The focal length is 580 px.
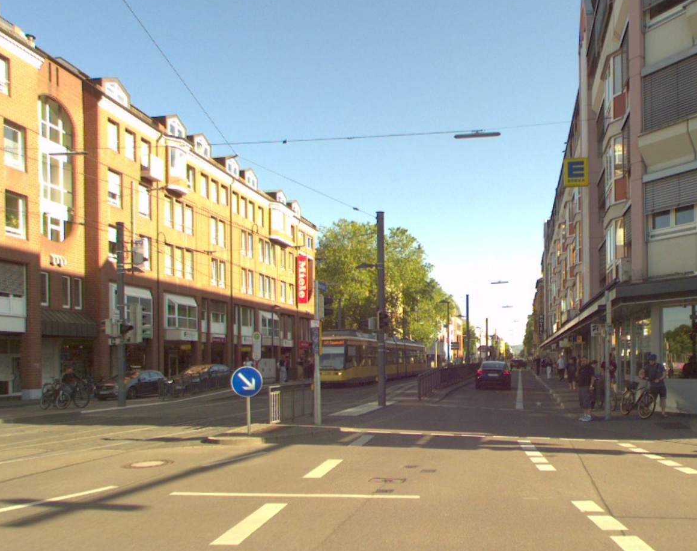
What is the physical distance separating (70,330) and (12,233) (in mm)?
5483

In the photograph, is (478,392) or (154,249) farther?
(154,249)

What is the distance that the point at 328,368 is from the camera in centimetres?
3352

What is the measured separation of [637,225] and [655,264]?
4.11ft

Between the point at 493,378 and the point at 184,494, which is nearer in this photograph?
the point at 184,494

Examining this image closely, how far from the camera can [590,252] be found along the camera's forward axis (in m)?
26.2

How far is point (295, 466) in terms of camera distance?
8.64 m

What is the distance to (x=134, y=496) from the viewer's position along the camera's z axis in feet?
23.0

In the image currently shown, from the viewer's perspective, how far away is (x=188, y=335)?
141 ft

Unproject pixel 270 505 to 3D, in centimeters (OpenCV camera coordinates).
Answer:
(-84, 255, 645)

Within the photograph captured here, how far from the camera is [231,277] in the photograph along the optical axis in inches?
1996

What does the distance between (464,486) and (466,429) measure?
20.0ft

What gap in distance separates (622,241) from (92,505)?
62.7ft

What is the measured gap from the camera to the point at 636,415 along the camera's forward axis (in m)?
14.6

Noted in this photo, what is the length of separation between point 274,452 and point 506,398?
47.5ft

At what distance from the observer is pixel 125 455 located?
33.2 ft

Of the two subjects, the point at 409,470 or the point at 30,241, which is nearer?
the point at 409,470

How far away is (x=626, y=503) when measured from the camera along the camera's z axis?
574 cm

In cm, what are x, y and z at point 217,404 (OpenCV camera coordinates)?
(-457, 469, 2179)

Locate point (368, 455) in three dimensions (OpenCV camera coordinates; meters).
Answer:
(0.37, 2.94, 9.41)

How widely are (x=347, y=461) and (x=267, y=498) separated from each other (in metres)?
2.53

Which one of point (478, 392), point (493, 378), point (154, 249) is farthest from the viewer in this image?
point (154, 249)

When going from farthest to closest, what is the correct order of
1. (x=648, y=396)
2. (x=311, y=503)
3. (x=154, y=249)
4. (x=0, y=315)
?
(x=154, y=249) → (x=0, y=315) → (x=648, y=396) → (x=311, y=503)
